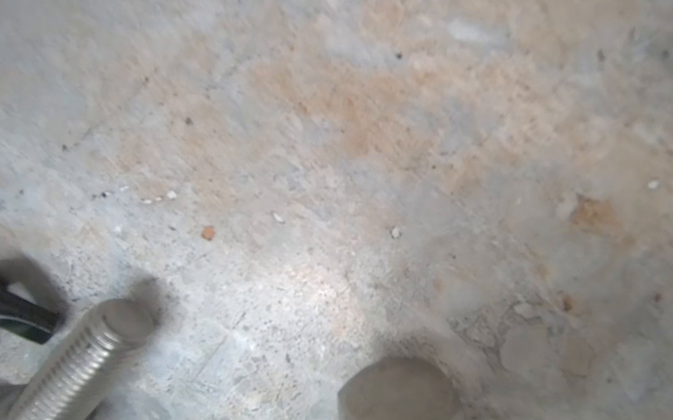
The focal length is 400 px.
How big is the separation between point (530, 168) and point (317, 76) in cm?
4.9

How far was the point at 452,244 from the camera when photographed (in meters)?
0.086

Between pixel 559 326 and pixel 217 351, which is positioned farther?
pixel 217 351

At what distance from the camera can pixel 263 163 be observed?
0.319 feet

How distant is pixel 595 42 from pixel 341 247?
65 millimetres

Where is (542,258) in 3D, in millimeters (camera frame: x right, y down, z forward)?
(44, 10, 79)

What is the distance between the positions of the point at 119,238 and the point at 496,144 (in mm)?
97

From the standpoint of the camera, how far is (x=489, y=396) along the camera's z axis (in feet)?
0.291

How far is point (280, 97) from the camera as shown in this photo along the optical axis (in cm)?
9.3

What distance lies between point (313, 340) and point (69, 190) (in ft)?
0.238

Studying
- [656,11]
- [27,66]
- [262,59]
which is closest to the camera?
[656,11]

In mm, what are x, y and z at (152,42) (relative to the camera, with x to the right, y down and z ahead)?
(-40, -35, 101)

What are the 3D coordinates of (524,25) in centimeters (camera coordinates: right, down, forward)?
(3.6, -3.3, 7.4)

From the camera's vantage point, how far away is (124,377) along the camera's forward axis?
0.124 metres

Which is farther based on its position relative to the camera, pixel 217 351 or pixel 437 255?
pixel 217 351

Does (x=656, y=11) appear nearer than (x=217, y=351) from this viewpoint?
Yes

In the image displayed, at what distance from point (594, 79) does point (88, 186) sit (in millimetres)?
121

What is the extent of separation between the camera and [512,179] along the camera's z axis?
0.079 metres

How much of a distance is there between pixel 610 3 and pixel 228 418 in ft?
0.419

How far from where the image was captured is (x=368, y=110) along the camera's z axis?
8.7cm

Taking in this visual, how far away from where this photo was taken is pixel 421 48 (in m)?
0.081

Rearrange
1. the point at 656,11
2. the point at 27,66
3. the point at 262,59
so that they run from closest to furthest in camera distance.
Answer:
the point at 656,11
the point at 262,59
the point at 27,66

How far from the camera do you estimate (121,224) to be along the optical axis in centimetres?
11.4
